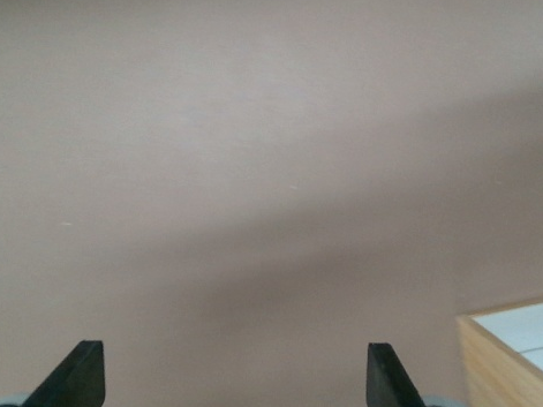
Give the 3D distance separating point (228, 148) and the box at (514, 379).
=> Roughly 15.5 inches.
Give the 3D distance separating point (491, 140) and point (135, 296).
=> Roughly 18.9 inches.
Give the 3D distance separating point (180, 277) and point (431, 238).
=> Roughly 12.5 inches.
